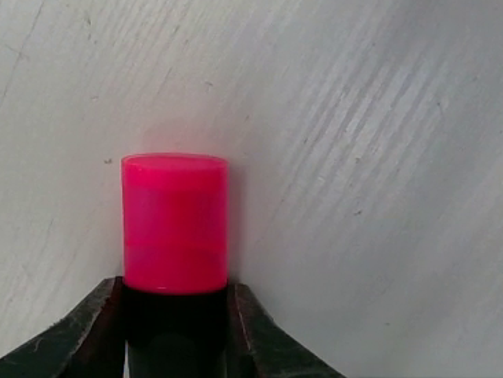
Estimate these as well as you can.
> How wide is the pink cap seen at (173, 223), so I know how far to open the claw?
Somewhere near 2.6 cm.
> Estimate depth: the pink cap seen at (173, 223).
It's 12.5 cm away.
